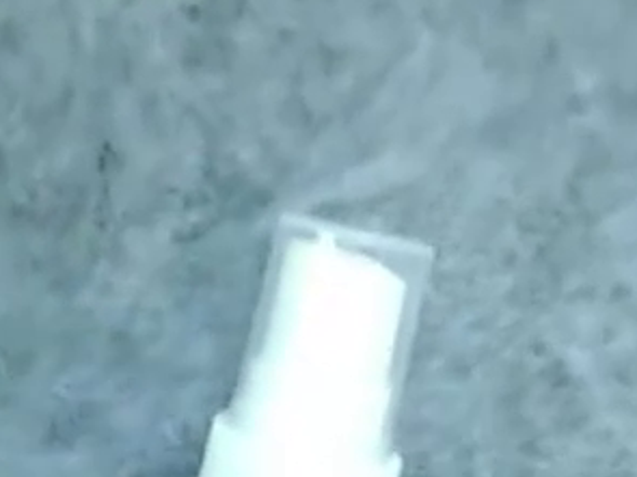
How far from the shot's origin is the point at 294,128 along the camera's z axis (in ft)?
0.374

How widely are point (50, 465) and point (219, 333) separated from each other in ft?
0.090

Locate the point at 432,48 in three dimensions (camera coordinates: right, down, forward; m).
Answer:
(0.013, -0.021, 0.114)

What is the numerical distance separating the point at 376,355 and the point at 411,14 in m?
0.038

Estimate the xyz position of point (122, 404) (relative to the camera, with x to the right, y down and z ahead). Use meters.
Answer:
(-0.024, 0.020, 0.117)

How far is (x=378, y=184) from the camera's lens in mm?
115

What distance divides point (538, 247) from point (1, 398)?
0.068 m

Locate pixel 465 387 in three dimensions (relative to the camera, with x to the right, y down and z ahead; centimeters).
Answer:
(1.8, 1.8, 11.8)

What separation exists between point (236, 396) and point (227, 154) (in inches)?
1.14

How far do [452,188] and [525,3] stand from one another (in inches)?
0.84

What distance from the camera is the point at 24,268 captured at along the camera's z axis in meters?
0.115

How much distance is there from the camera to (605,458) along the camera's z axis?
0.393 ft

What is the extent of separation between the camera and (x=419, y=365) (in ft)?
0.387

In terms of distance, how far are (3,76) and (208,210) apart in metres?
0.028

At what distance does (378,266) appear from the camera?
0.114 metres

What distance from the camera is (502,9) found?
0.113m

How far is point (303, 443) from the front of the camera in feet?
0.361

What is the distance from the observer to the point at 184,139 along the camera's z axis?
0.373ft
